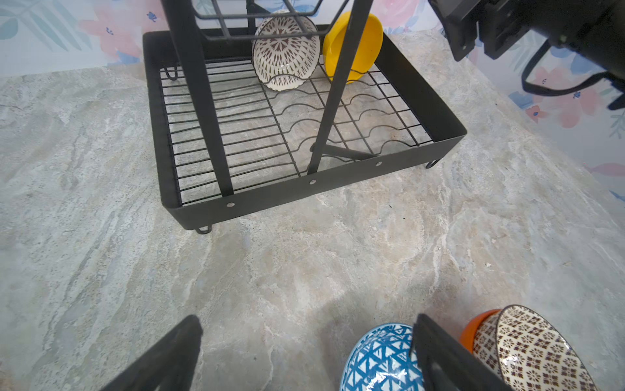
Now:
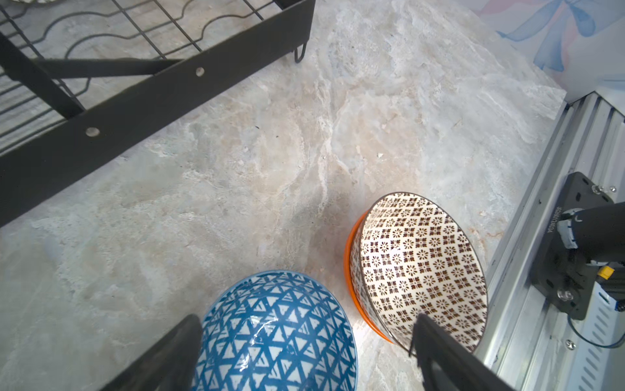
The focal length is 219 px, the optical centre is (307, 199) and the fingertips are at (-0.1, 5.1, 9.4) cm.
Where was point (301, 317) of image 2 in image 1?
[409, 380]
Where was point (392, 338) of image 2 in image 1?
out of view
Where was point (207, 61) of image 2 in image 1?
[386, 159]
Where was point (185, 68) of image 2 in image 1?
[374, 160]
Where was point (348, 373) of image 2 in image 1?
out of view
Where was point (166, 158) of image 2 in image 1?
[325, 207]
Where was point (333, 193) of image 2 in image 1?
[443, 282]
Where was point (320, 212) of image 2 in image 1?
[430, 293]
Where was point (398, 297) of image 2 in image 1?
out of view
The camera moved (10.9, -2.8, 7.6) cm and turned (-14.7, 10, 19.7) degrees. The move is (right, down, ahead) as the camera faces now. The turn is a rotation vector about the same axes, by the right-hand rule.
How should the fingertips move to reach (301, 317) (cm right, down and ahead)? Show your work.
Match in image 1: (409, 380)
Lens distortion: small
With the camera's turn undone = (409, 380) rotated by (14.7, -10, -19.7) degrees = (391, 264)
Disparity in x = 391 - 301 = 90 px
Pixels from centre = 391 - 307 = 84 px
Depth = (focal length · move right - pixels from centre · move ahead) / disparity = (219 · 10.9 - 84 · 7.6) / 90 = (2387.1 - 638.4) / 90 = 1748.7 / 90 = 19.4 cm
Right of the camera ≈ -0.6 cm
Down from the camera ≈ 9.7 cm
Offset = (right, down, depth) - fingertips = (-0.6, 9.7, 19.4) - (-0.1, 5.1, 9.4) = (-0.5, 4.6, 10.0) cm
Would closing now pinch that exact spot? no
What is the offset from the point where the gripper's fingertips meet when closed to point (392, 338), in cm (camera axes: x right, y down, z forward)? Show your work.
Match in image 1: out of view, so can't triangulate
Depth by eye ≈ 13.8 cm
Right of the camera ≈ 5.4 cm
Down from the camera ≈ 8.1 cm
Offset = (right, down, depth) - fingertips = (5.4, 8.1, 13.8) - (-0.1, 5.1, 9.4) = (5.5, 3.0, 4.4) cm
Would closing now pinch that exact spot? no
